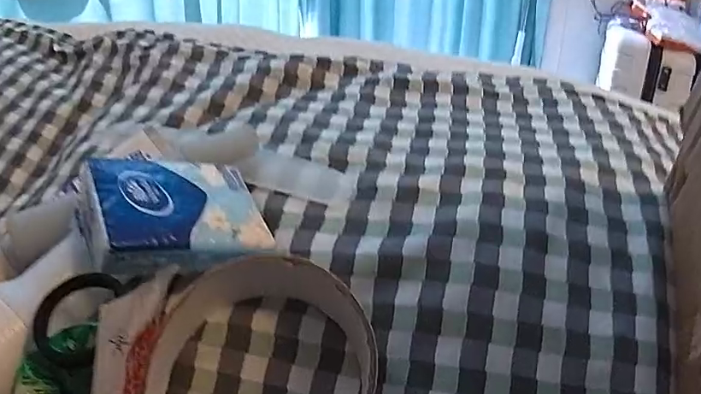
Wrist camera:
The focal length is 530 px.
1. What length does the blue tissue pack at (143, 216) have (millimeters)? A rough figure will do. Don't use digits.
seventy-six millimetres
2. What's the depth of the blue tissue pack at (143, 216) in this frame (millimeters)? A rough figure will do. Don't use digits.
one hundred eighty-nine millimetres
